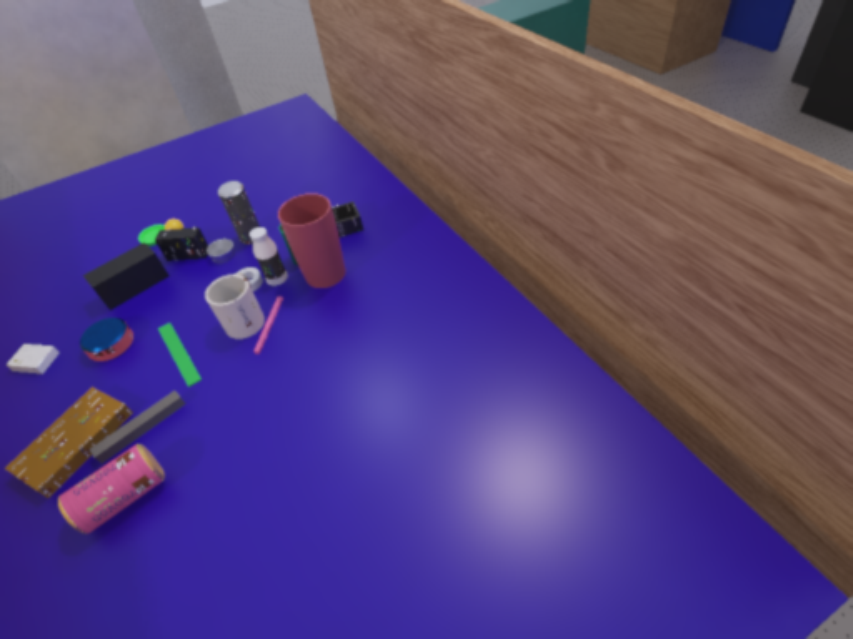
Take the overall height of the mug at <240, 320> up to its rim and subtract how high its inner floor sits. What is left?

8.4 centimeters

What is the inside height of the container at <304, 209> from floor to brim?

15.8 centimeters

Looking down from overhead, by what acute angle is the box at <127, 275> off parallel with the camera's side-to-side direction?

44°

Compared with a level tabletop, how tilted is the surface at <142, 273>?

90°

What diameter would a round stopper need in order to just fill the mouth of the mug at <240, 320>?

6.9 centimeters

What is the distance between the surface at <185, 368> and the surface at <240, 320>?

12.9 centimeters

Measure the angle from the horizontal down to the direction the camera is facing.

47°

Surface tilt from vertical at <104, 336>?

88°

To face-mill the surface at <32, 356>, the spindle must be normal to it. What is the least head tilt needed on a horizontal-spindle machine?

89°

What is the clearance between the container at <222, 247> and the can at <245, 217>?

2.0 centimeters

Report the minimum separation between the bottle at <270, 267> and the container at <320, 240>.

3.4 centimeters

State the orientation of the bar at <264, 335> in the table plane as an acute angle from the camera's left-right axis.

82°

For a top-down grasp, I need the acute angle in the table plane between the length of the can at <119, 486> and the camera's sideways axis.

42°

